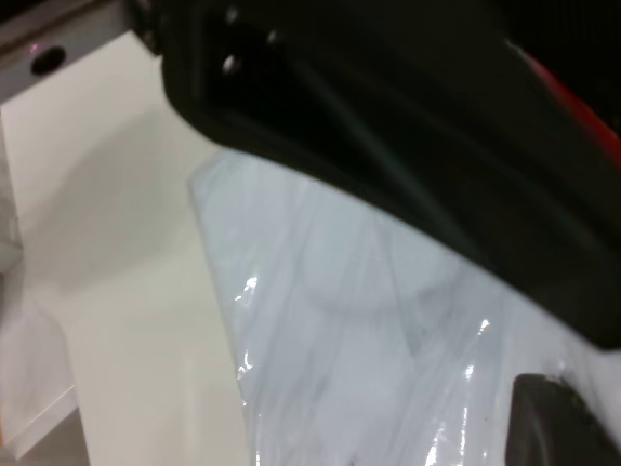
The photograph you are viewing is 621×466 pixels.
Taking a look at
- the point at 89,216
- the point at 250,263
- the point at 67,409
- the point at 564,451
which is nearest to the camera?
the point at 564,451

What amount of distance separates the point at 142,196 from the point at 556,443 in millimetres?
357

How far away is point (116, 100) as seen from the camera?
0.474 m

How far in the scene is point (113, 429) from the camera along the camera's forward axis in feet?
1.178

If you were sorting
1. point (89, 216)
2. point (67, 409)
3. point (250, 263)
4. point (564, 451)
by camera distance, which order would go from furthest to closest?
point (67, 409) → point (89, 216) → point (250, 263) → point (564, 451)

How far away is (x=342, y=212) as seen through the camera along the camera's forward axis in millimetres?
310

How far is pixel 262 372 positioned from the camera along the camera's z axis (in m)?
0.309

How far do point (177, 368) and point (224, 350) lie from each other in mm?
32

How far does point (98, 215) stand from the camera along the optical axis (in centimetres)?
43.9

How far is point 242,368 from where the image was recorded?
318mm

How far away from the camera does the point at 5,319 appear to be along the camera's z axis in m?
1.058

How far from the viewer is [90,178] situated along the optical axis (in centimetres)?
46.0

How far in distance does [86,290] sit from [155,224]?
6.6cm

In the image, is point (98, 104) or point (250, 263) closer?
point (250, 263)

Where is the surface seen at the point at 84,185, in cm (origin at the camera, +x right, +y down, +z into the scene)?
(-15.7, -3.3, 46.1)

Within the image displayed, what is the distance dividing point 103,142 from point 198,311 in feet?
0.580

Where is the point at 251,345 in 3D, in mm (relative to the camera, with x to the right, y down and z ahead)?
(-29, 55, 319)

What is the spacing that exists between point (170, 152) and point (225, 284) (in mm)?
114

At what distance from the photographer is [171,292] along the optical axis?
1.219 ft

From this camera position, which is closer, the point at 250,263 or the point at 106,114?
the point at 250,263

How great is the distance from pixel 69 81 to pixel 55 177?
86 millimetres

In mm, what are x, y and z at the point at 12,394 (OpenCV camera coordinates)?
(-438, 238, 975)

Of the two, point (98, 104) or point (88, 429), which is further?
point (98, 104)
